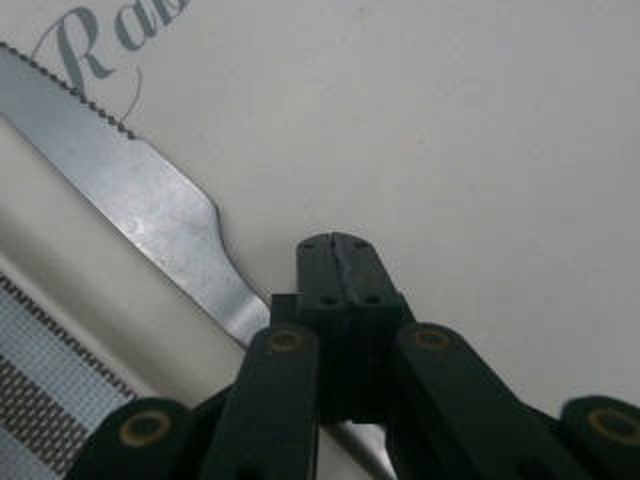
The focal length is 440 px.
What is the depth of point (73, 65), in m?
0.114
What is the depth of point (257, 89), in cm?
12.0
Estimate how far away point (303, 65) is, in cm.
12.2
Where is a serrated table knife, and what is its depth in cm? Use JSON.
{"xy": [143, 189], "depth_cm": 11.1}
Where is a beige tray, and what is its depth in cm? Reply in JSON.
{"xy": [521, 151], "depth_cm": 12.7}
